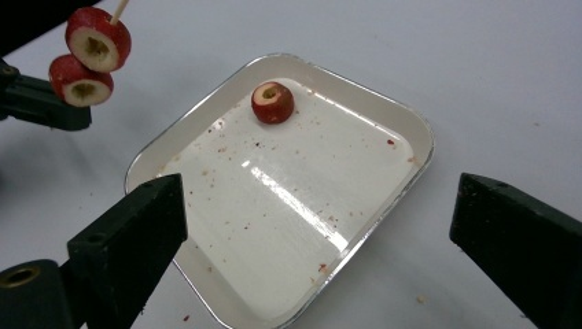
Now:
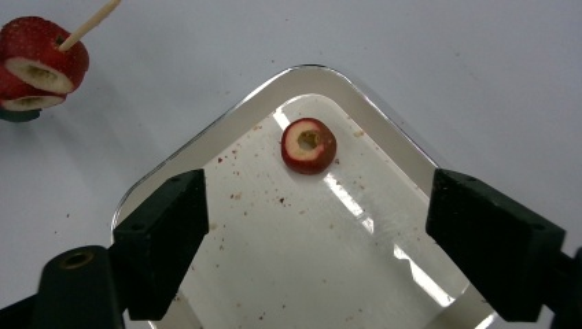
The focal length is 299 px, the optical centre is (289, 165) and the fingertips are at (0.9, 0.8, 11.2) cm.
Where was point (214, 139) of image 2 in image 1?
[202, 115]
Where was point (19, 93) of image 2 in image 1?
[77, 77]
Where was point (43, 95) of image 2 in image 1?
[94, 79]
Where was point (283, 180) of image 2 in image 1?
[257, 132]
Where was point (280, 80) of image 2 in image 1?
[249, 68]
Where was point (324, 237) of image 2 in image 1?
[292, 160]
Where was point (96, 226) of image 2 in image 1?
[113, 196]
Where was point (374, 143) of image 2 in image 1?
[322, 95]
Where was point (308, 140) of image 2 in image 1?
[269, 93]
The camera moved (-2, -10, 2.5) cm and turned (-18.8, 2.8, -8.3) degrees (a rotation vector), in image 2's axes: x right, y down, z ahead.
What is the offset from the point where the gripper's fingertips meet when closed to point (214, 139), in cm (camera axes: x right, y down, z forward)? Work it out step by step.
Same point in image 1: (202, 115)
Lens distortion: small
With the camera's turn undone = (202, 115) rotated by (18.8, -2.8, 8.3) degrees = (191, -13)
Shift in y = -13 - 139 = -152 px
Pixels from centre = -13 - 165 = -178 px
Depth = (focal length · move down - pixels from centre · move ahead) / shift = (299 · (-10) - (-178) · 2.5) / (-152) = (-2990 - (-445)) / (-152) = -2545 / (-152) = 16.7 cm
Right of the camera = (x - centre x) · depth / focal length = (214 - 289) · 16.7 / 299 = -4.2 cm
Down from the camera = (y - centre y) · depth / focal length = (139 - 165) · 16.7 / 299 = -1.5 cm
Offset = (right, down, depth) - fingertips = (-4.2, -1.5, 16.7) - (0.9, 0.8, 11.2) = (-5.1, -2.3, 5.5) cm
Between the fingers? no
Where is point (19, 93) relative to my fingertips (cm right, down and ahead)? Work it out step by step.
Same point in image 1: (77, 77)
Lens distortion: small
With the camera's turn undone = (77, 77) rotated by (18.8, -2.8, 8.3) degrees = (35, -94)
Shift in y = -94 - 93 = -187 px
Pixels from centre = -94 - 165 = -259 px
Depth = (focal length · move down - pixels from centre · move ahead) / shift = (299 · (-10) - (-259) · 2.5) / (-187) = (-2990 - (-647.5)) / (-187) = -2342.5 / (-187) = 12.5 cm
Right of the camera = (x - centre x) · depth / focal length = (19 - 289) · 12.5 / 299 = -11.3 cm
Down from the camera = (y - centre y) · depth / focal length = (93 - 165) · 12.5 / 299 = -3.0 cm
Offset = (right, down, depth) - fingertips = (-11.3, -3.0, 12.5) - (0.9, 0.8, 11.2) = (-12.2, -3.8, 1.3) cm
Between the fingers? no
